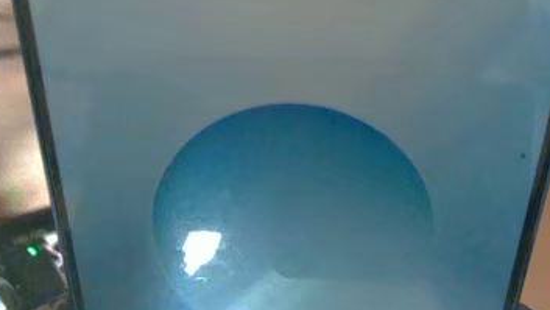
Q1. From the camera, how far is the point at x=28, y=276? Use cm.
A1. Around 53.5 centimeters.

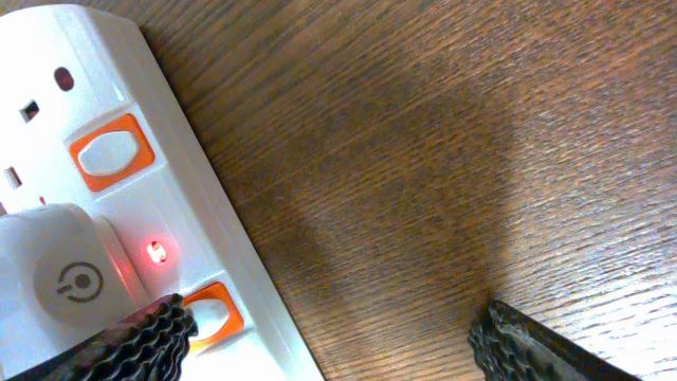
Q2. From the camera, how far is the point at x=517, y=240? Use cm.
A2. Around 9.2 centimeters.

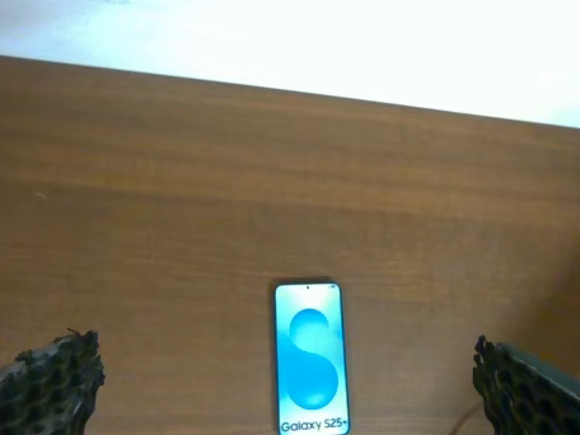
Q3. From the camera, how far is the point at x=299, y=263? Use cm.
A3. Around 47.4 centimeters.

